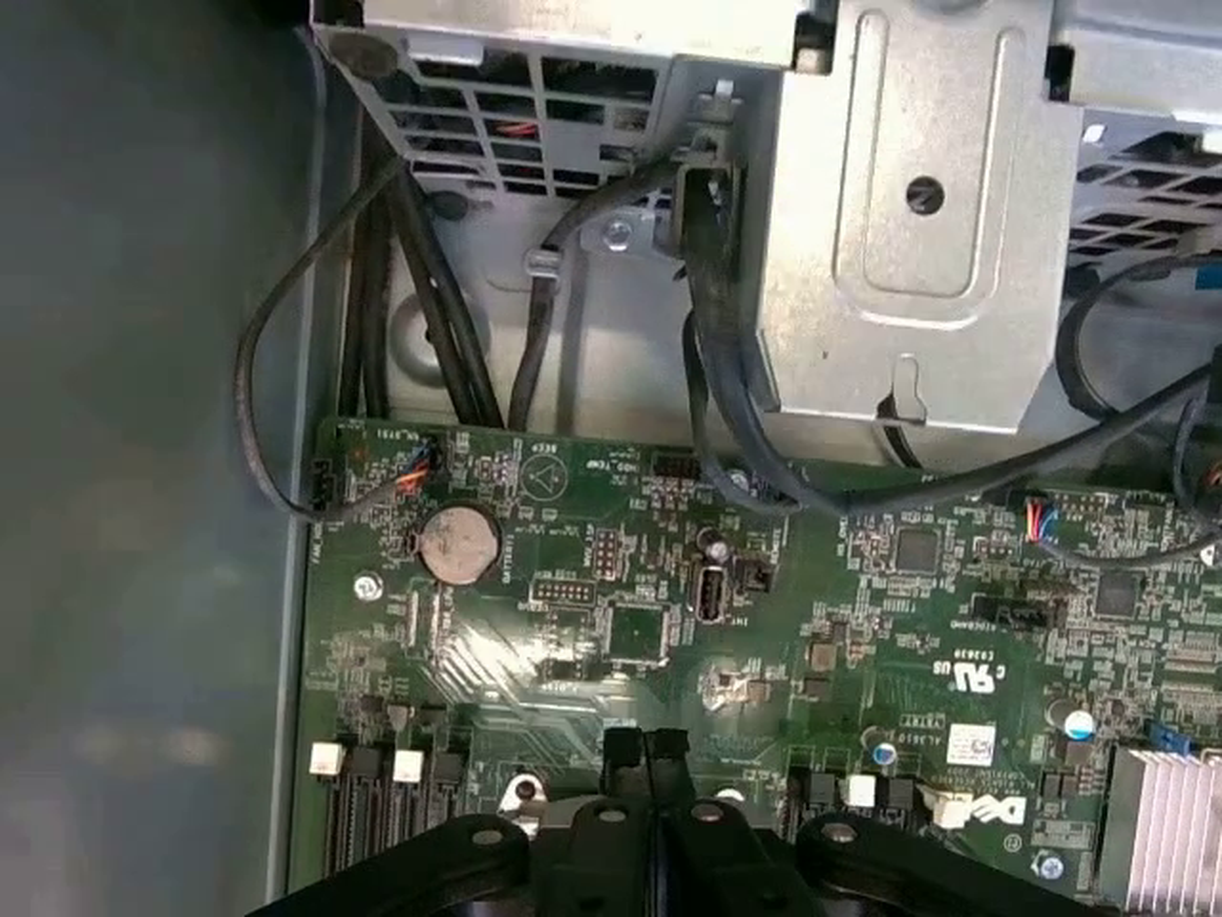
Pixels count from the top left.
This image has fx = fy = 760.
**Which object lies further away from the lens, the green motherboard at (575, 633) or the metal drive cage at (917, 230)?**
green motherboard

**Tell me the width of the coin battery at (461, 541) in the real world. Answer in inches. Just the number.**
0.9

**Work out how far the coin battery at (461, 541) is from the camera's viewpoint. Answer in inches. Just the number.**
7.7

